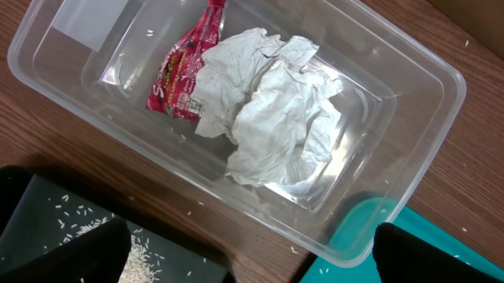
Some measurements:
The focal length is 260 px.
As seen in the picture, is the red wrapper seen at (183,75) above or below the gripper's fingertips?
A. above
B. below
A.

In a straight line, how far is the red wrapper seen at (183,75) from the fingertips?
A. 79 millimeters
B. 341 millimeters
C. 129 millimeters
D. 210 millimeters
D.

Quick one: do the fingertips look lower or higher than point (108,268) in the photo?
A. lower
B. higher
B.

